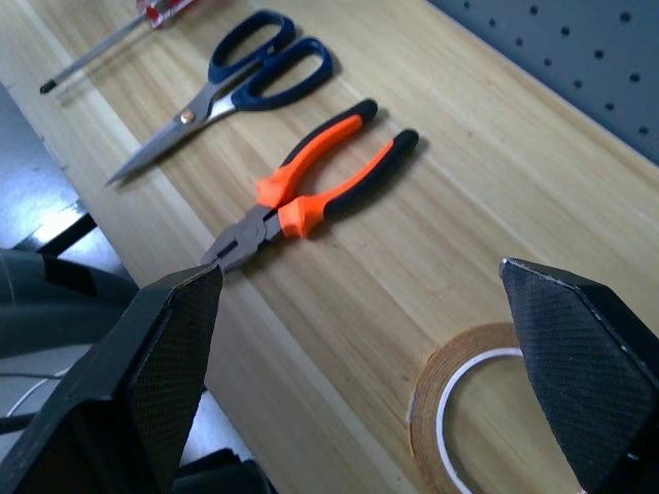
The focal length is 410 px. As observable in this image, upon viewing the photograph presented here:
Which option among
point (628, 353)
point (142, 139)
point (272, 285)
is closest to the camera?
point (628, 353)

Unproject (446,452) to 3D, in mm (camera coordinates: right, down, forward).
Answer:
(58, 97, 190)

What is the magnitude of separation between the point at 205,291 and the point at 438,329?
6.12 inches

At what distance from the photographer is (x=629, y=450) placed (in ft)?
0.203

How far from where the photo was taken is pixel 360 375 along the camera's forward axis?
209mm

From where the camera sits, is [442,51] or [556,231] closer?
[556,231]

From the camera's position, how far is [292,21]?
0.300 metres

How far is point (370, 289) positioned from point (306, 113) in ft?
0.420

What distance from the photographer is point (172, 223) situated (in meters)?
0.252

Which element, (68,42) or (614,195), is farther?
(68,42)

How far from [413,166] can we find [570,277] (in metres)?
0.175

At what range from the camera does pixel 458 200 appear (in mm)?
238

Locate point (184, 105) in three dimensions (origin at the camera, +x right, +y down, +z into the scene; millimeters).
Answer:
(-97, -99, 282)

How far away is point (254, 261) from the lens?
0.767 feet

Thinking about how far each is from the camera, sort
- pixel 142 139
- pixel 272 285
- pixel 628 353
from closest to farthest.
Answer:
pixel 628 353, pixel 272 285, pixel 142 139

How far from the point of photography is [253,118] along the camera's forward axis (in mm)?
275

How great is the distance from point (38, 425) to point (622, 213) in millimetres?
277

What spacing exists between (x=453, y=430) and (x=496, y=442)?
0.065 ft

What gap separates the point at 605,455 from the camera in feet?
0.216

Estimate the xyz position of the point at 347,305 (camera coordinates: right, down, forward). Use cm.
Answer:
(1.3, 3.1, 21.9)

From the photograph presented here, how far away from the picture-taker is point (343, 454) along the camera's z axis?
0.650 ft

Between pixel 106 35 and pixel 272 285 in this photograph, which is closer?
pixel 272 285

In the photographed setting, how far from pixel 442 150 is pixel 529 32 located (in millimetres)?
101
